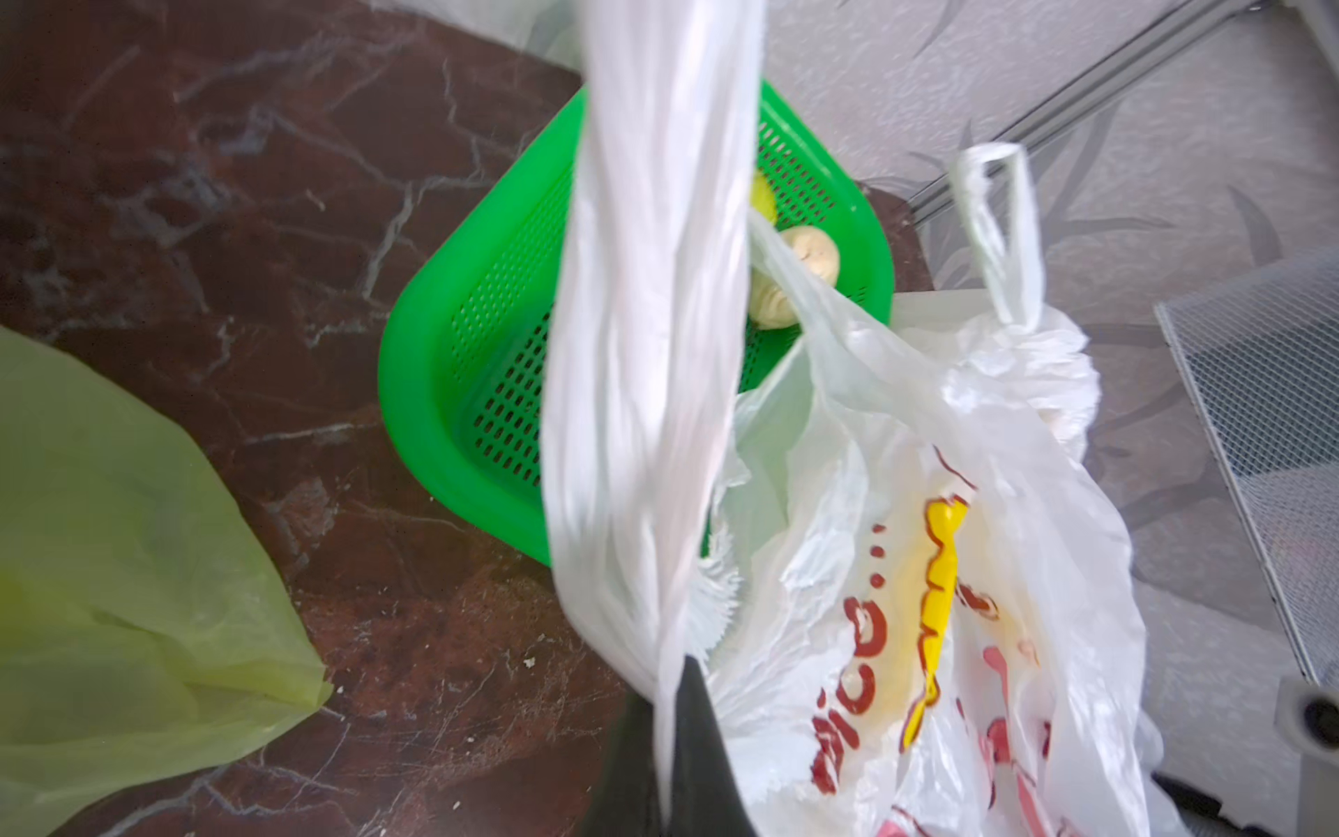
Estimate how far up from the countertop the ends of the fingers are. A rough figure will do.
20 cm.
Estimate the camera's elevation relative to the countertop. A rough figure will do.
29 cm.
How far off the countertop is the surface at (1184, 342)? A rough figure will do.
21 cm.
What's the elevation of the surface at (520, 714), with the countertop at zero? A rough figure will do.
0 cm.
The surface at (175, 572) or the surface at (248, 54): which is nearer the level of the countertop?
The surface at (248, 54).
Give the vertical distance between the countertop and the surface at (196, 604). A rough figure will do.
8 cm.
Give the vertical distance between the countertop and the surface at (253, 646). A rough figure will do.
6 cm.
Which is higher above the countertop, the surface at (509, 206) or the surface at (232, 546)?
The surface at (509, 206).
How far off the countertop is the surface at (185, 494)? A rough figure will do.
8 cm.
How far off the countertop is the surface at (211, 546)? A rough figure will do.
8 cm.
